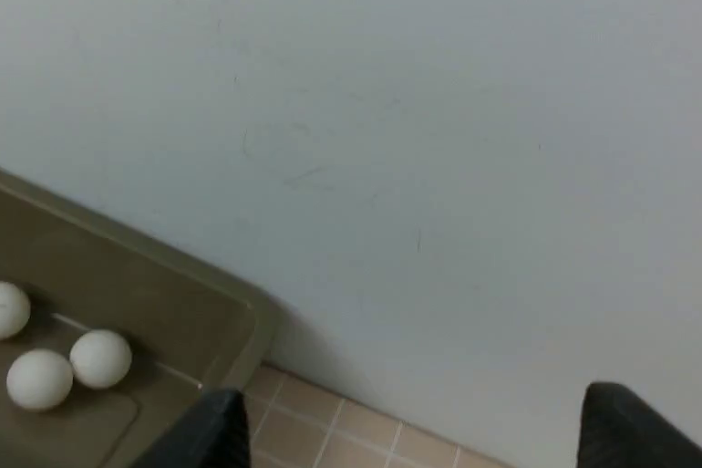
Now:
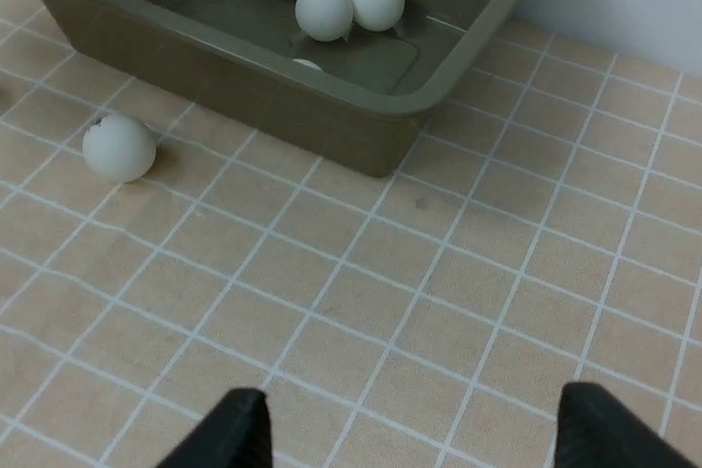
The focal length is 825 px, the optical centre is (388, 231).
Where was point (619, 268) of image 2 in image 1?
out of view
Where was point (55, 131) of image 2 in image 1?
out of view
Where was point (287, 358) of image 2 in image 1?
out of view
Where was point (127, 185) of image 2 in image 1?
out of view
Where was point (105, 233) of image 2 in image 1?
out of view
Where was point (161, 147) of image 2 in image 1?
out of view
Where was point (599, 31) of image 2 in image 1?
[328, 377]
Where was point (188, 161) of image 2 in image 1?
out of view
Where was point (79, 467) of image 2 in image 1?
out of view
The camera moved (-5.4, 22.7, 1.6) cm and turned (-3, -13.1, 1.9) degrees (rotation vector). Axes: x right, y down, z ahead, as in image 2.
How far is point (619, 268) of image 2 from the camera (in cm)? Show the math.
Match in image 1: out of view, so can't triangulate
Estimated depth ~ 49.1 cm
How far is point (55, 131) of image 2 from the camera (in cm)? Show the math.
Match in image 1: out of view, so can't triangulate
Estimated depth ~ 53.1 cm
